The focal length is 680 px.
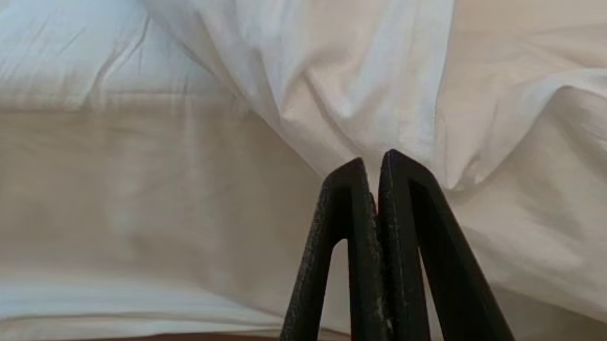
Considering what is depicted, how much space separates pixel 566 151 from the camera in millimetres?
282

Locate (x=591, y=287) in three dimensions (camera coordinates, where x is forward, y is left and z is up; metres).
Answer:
(0.312, -0.133, -0.054)

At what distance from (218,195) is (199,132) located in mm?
51

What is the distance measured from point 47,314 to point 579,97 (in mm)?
479

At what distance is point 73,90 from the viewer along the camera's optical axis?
0.456m

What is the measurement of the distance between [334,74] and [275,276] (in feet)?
0.916

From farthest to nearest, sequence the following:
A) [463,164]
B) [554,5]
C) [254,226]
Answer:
[254,226] → [554,5] → [463,164]

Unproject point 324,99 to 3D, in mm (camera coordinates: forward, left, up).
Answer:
(263, -8, 27)

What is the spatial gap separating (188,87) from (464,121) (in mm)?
215

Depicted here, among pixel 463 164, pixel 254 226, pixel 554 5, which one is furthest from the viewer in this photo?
pixel 254 226

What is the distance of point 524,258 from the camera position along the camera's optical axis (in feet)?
1.009

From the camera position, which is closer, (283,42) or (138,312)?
(283,42)

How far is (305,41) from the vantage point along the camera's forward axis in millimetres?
269

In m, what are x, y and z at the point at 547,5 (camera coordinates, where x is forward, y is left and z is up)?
(0.404, -0.142, 0.096)

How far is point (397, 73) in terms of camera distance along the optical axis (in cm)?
25.9

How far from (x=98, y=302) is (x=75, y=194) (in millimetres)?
108

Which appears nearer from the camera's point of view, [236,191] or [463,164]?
[463,164]

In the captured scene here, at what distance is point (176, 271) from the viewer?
21.28 inches

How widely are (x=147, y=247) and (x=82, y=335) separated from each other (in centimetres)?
11.4

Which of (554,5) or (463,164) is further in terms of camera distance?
(554,5)

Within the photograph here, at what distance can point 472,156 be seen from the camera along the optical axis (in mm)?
268

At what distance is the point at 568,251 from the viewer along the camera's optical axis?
307 mm

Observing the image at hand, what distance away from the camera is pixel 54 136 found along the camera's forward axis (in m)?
0.480
